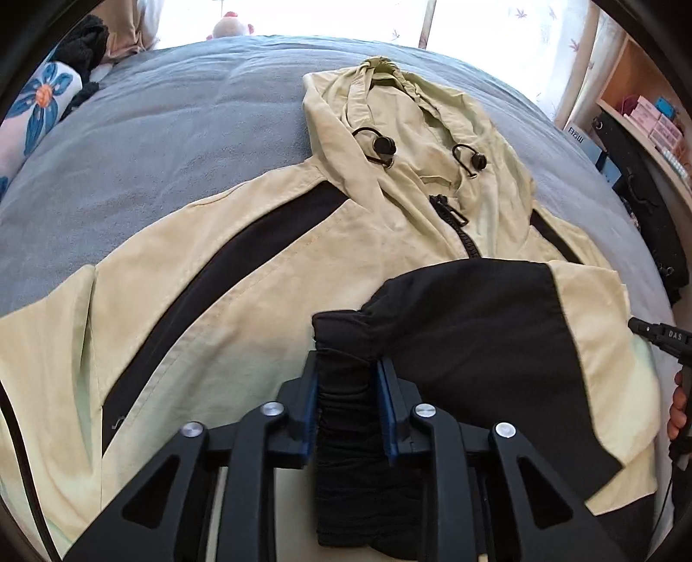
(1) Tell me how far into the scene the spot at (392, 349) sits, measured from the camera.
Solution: 0.112 m
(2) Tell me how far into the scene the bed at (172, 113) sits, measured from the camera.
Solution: 0.223 m
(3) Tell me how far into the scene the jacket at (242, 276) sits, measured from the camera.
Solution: 0.128 m
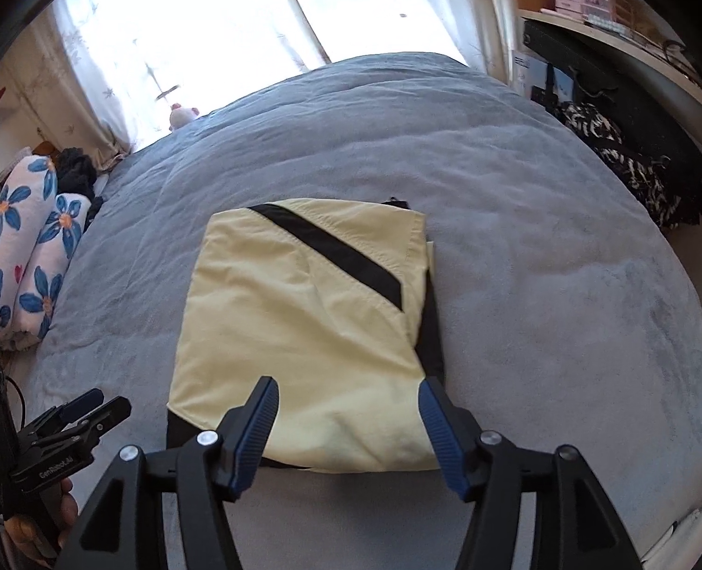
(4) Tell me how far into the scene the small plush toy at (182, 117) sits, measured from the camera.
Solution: 1.012 m
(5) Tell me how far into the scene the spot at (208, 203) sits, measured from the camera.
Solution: 0.496 m
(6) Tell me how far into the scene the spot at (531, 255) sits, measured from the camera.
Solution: 0.279 m
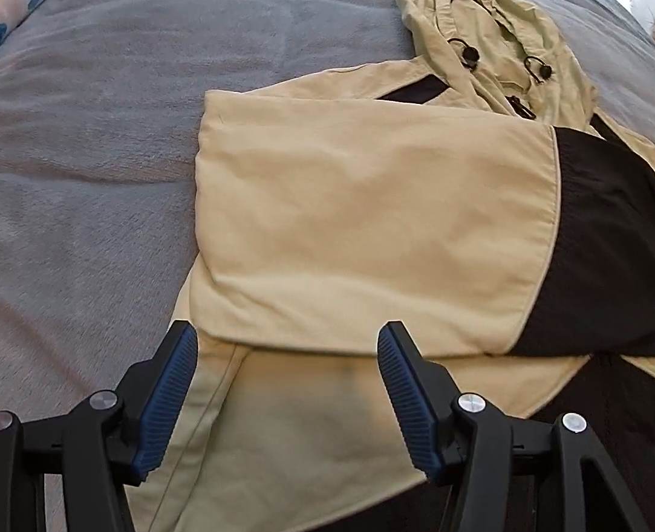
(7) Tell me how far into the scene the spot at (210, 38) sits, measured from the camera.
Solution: 0.336 m
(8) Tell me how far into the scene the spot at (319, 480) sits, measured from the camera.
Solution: 0.149 m
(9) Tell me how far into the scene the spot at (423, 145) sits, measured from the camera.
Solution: 0.252 m
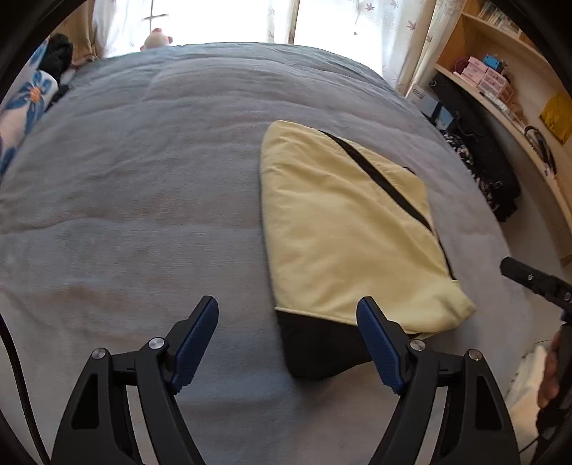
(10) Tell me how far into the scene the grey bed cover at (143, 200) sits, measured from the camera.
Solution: 0.232 m
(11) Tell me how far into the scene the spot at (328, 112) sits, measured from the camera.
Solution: 0.445 m
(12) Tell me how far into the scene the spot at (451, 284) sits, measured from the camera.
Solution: 0.215 m
